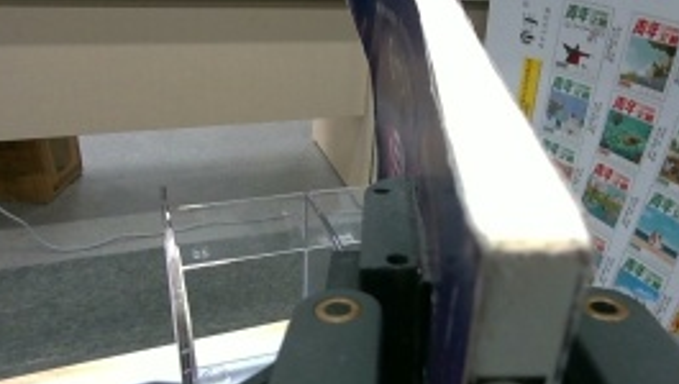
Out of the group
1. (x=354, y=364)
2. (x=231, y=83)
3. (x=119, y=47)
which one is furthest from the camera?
(x=231, y=83)

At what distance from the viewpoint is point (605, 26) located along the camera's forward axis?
0.242 meters

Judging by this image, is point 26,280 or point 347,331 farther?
point 26,280

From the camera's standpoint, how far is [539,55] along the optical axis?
27.2 cm

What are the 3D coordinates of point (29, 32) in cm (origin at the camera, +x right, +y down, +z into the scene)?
(-68.4, -35.7, 128.3)

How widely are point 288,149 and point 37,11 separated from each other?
1.085m

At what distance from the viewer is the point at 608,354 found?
6.1 cm

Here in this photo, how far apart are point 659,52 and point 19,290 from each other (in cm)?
152.4

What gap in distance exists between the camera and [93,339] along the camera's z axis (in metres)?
1.286

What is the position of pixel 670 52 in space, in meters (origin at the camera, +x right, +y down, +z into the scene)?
(0.142, -0.060, 0.224)

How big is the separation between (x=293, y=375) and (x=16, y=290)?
157.2 cm

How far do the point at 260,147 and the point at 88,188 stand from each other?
63.5cm

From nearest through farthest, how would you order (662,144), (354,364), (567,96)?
1. (354,364)
2. (662,144)
3. (567,96)

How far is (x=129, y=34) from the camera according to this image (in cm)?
134.6

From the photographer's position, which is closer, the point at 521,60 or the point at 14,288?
the point at 521,60

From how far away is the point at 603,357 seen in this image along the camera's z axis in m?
0.060

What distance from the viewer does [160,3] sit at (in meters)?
1.330

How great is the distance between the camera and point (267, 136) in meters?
2.304

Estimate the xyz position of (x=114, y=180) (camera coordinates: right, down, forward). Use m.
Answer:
(-0.743, -0.039, 1.912)

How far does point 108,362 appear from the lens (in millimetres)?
387

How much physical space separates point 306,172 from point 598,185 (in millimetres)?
1805

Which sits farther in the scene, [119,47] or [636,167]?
[119,47]
